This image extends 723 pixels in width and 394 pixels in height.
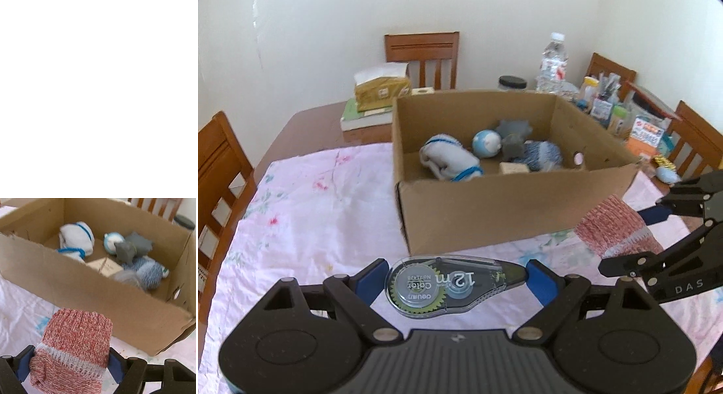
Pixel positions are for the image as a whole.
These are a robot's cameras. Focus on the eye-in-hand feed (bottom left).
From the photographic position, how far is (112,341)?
230 mm

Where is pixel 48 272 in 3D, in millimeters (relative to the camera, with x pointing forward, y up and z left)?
(194, 28, 57)

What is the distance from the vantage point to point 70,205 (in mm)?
347

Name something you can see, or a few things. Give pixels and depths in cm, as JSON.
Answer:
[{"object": "folded red knit sock", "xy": [76, 349], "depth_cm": 11.5}, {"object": "cardboard box", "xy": [76, 295], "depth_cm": 20.1}]

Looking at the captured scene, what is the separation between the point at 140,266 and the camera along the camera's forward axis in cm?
29.1

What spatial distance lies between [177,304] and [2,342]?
10.05 inches

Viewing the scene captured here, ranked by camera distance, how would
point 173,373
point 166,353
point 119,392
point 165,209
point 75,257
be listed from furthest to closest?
point 165,209, point 75,257, point 166,353, point 173,373, point 119,392

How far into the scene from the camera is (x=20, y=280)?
24.3cm

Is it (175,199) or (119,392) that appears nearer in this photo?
(119,392)

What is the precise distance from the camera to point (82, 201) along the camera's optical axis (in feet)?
1.081

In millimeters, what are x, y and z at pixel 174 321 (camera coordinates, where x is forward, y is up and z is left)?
(158, -23, -77)

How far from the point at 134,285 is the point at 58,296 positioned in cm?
10.7

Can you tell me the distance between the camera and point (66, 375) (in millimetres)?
106

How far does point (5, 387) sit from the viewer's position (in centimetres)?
5.5

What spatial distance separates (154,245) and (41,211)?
0.232 m

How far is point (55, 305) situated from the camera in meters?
0.247

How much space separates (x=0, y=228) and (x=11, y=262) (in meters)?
0.060
